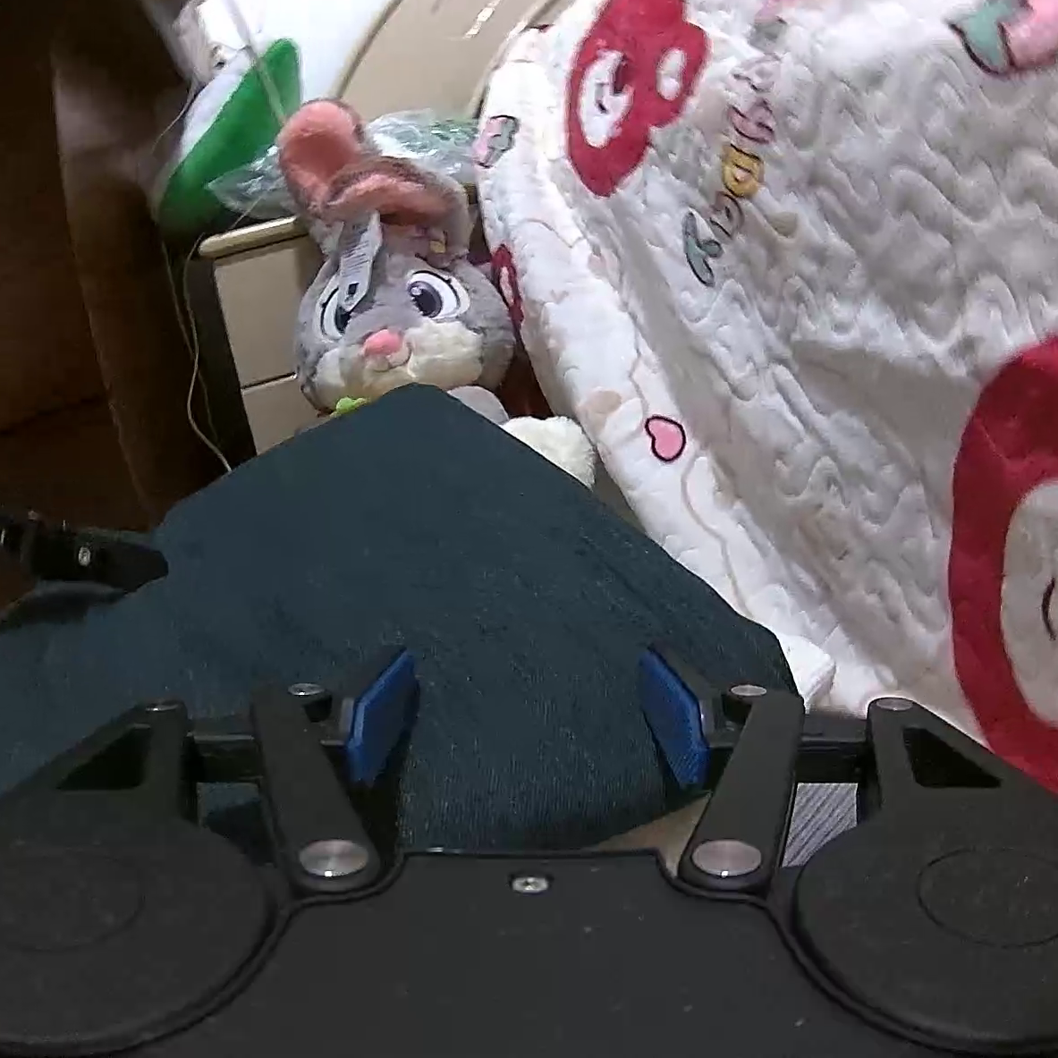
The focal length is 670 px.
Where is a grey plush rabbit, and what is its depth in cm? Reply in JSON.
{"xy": [395, 308], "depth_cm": 51.9}
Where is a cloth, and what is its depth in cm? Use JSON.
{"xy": [867, 212], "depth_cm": 26.4}
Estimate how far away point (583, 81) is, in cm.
50.2
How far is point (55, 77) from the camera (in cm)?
30.2
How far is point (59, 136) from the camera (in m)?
0.322
